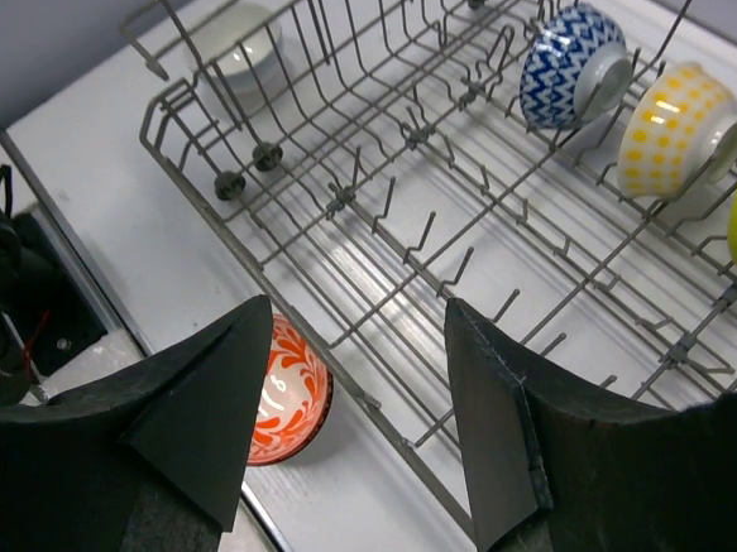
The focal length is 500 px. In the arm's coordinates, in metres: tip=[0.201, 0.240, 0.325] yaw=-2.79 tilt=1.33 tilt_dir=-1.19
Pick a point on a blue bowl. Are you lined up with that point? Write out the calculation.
Blue bowl: pixel (578, 53)
Going straight down, the gripper lands at: (417, 423)
Gap right in the picture ≈ 0.153 m
Gap up in the picture ≈ 0.281 m
Picture right, in the arm's axes = (cos(yaw), sin(yaw)) = (cos(-2.79), sin(-2.79)) = (-0.939, -0.344)
Picture up, in the arm's axes = (-sin(yaw), cos(yaw)) = (0.344, -0.939)
Move = gap right * picture right + gap up * picture up = 0.153 * (-0.939, -0.344) + 0.281 * (0.344, -0.939) = (-0.047, -0.316) m
Target = tip + move = (0.201, 0.240) + (-0.047, -0.316) = (0.154, -0.076) m
Distance to move = sqrt((-0.047)^2 + (-0.316)^2) = 0.319 m
Lined up (within 0.02 m)? 0.319 >= 0.02, so no
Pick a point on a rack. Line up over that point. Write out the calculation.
Rack: pixel (395, 188)
Going straight down, the gripper lands at: (417, 423)
Gap right in the picture ≈ -0.015 m
Gap up in the picture ≈ 0.232 m
Picture right, in the arm's axes = (cos(yaw), sin(yaw)) = (cos(-2.79), sin(-2.79)) = (-0.939, -0.344)
Picture up, in the arm's axes = (-sin(yaw), cos(yaw)) = (0.344, -0.939)
Move = gap right * picture right + gap up * picture up = -0.015 * (-0.939, -0.344) + 0.232 * (0.344, -0.939) = (0.094, -0.213) m
Target = tip + move = (0.201, 0.240) + (0.094, -0.213) = (0.295, 0.027) m
Distance to move = sqrt(0.094^2 + (-0.213)^2) = 0.233 m
Lined up before moving (within 0.02 m)? 0.233 >= 0.02, so no
